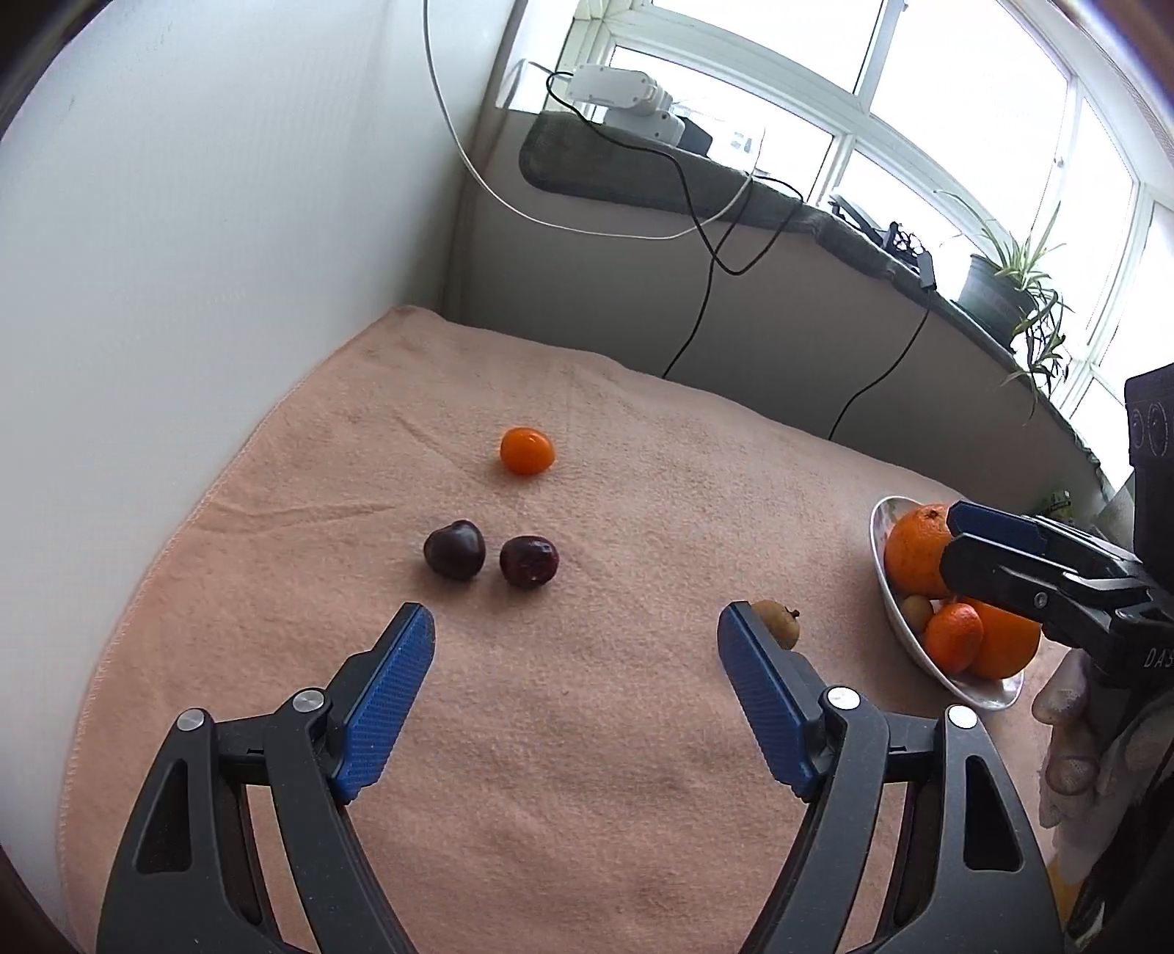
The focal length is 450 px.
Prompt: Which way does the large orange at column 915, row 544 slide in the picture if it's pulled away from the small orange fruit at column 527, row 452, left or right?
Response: Right.

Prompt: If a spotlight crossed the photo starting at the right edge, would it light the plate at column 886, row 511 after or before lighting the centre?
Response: Before.

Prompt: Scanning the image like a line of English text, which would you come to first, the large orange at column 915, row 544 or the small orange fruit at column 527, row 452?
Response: The small orange fruit.

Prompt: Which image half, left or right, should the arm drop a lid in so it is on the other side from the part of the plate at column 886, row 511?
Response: Left.

